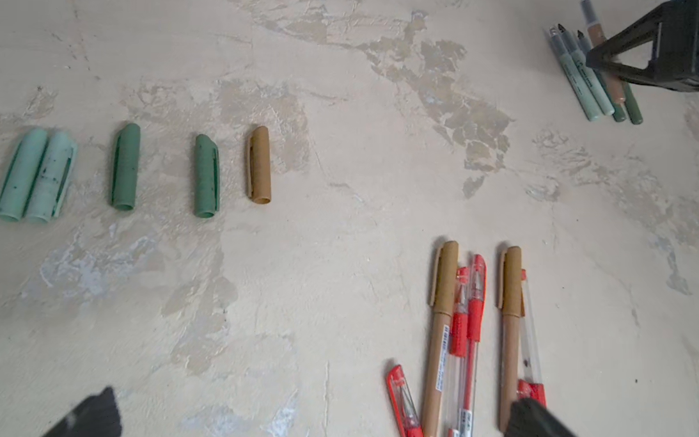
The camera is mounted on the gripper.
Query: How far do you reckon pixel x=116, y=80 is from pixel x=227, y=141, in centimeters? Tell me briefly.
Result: 9.2 centimeters or so.
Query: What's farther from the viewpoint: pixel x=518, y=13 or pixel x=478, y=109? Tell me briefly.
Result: The farther one is pixel x=518, y=13.
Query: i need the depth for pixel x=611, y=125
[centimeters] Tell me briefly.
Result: Depth: 52.8 centimeters.
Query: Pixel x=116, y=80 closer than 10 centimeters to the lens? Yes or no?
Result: no
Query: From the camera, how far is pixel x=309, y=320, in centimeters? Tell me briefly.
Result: Estimated at 30.7 centimeters.
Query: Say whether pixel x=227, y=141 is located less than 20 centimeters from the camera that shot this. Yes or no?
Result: no
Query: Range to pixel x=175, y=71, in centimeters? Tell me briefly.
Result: About 32.4 centimeters from the camera.
